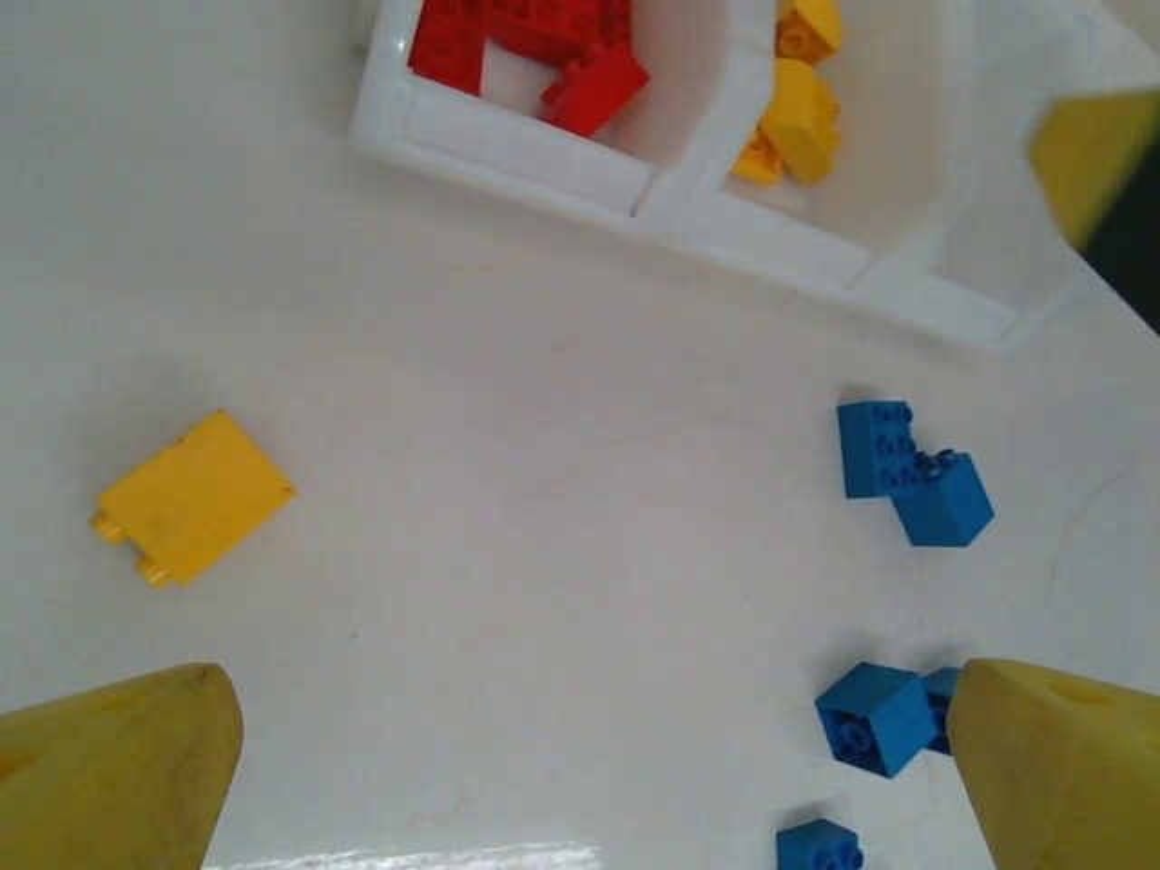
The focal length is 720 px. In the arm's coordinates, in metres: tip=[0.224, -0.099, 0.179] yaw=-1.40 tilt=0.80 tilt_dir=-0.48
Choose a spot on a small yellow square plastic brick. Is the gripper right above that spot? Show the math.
Small yellow square plastic brick: pixel (187, 506)
Going straight down, the gripper lands at: (327, 611)
Gap right in the picture ≈ -0.043 m
Gap up in the picture ≈ 0.032 m
Picture right, in the arm's axes = (cos(yaw), sin(yaw)) = (cos(-1.40), sin(-1.40)) = (0.170, -0.985)
Picture up, in the arm's axes = (-sin(yaw), cos(yaw)) = (0.985, 0.170)
Move = gap right * picture right + gap up * picture up = -0.043 * (0.170, -0.985) + 0.032 * (0.985, 0.170) = (0.024, 0.048) m
Target = tip + move = (0.224, -0.099) + (0.024, 0.048) = (0.248, -0.051) m
Distance to move = sqrt(0.024^2 + 0.048^2) = 0.054 m
Lined up (within 0.02 m)? 0.054 >= 0.02, so no
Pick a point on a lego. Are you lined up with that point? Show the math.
Lego: pixel (876, 715)
Going straight down, the gripper lands at: (327, 611)
Gap right in the picture ≈ 0.227 m
Gap up in the picture ≈ -0.053 m
Picture right, in the arm's axes = (cos(yaw), sin(yaw)) = (cos(-1.40), sin(-1.40)) = (0.170, -0.985)
Picture up, in the arm's axes = (-sin(yaw), cos(yaw)) = (0.985, 0.170)
Move = gap right * picture right + gap up * picture up = 0.227 * (0.170, -0.985) + (-0.053) * (0.985, 0.170) = (-0.014, -0.233) m
Target = tip + move = (0.224, -0.099) + (-0.014, -0.233) = (0.210, -0.332) m
Distance to move = sqrt((-0.014)^2 + (-0.233)^2) = 0.233 m
Lined up (within 0.02 m)? 0.233 >= 0.02, so no
